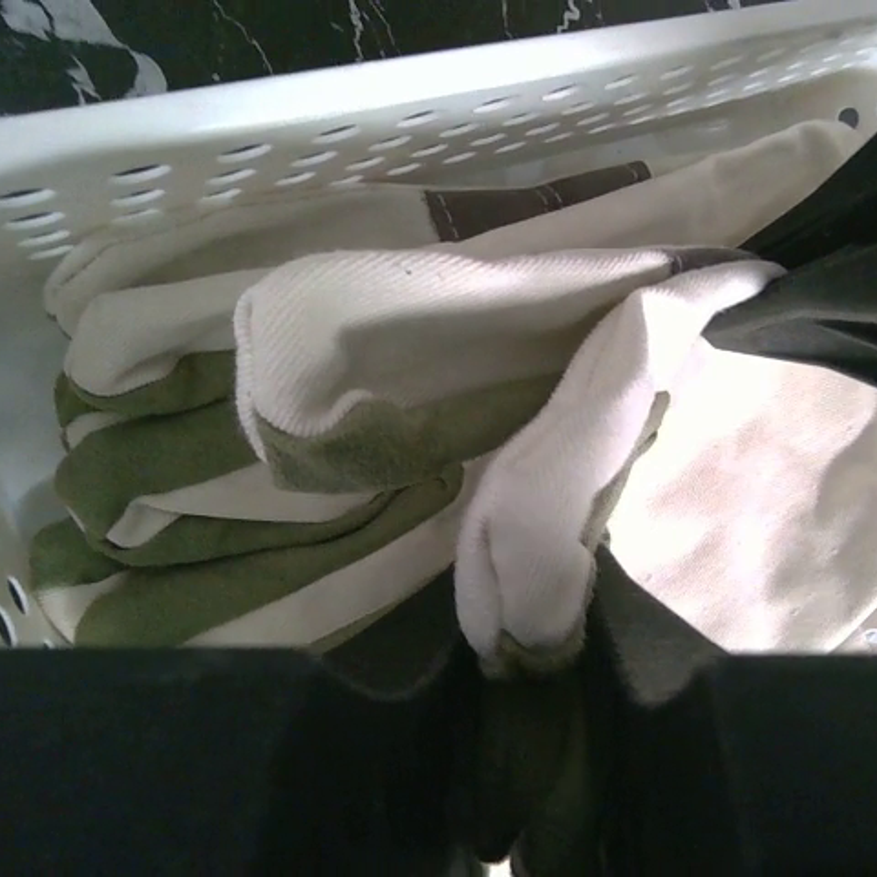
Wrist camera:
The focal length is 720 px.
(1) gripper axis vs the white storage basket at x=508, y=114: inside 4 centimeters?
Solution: Nope.
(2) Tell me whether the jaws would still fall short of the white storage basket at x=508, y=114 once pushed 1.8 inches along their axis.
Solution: Yep.
